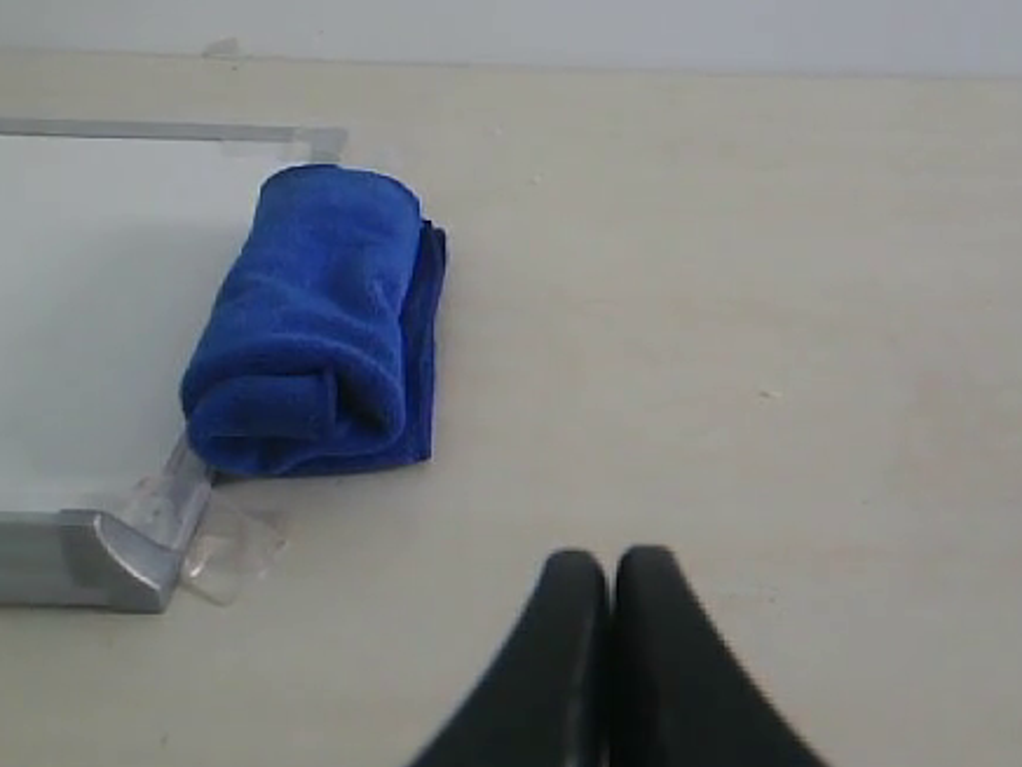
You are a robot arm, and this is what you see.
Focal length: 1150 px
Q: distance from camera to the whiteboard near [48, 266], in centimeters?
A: 48.0 cm
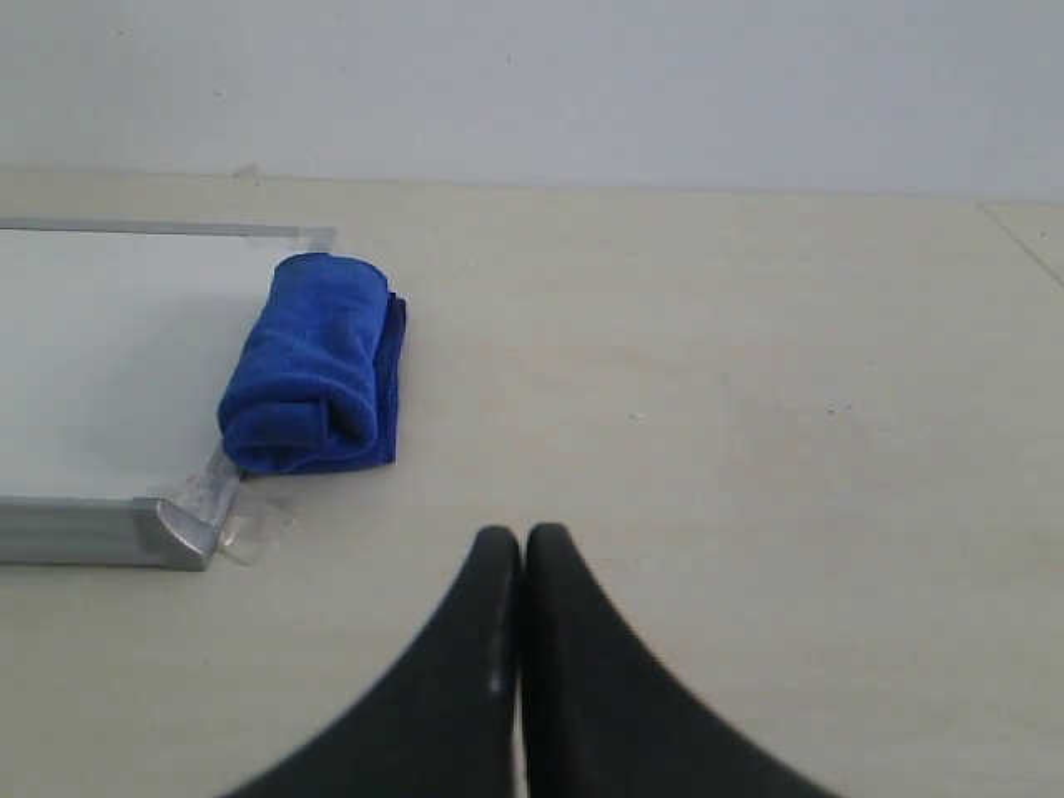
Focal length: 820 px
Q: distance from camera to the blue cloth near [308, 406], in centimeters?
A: 36.6 cm
